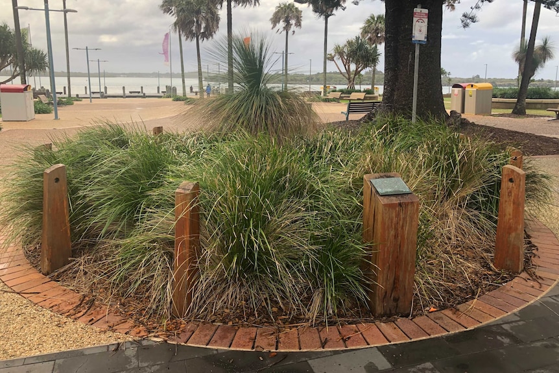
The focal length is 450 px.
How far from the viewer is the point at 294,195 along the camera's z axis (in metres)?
3.29

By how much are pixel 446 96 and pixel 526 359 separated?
38.9m

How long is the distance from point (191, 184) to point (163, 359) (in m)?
0.97

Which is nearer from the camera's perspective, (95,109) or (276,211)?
(276,211)

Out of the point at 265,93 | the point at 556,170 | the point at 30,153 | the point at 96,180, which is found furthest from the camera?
the point at 556,170

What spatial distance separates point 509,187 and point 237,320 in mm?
2218

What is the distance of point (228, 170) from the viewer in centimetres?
306

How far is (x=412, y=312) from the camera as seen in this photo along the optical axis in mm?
2820

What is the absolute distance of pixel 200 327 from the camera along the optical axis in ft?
8.61

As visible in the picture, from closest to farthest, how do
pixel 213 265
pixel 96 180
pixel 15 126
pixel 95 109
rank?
1. pixel 213 265
2. pixel 96 180
3. pixel 15 126
4. pixel 95 109

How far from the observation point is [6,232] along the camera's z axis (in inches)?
169

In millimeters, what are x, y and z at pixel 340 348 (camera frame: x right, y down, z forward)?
(336, 885, 2445)

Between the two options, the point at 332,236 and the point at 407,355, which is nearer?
the point at 407,355

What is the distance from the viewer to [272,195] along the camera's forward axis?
2.99m

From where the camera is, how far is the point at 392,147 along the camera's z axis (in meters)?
4.64

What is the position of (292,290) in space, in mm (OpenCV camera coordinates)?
(81, 637, 2723)

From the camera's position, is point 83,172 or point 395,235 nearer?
point 395,235

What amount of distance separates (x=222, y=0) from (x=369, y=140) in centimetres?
3255

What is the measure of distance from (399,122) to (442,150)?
225 cm

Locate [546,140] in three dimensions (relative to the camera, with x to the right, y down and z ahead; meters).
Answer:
(6.25, -1.08, 10.45)

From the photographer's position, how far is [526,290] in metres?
3.14

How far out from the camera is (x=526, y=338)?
100.0 inches

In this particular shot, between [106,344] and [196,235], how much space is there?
768 mm
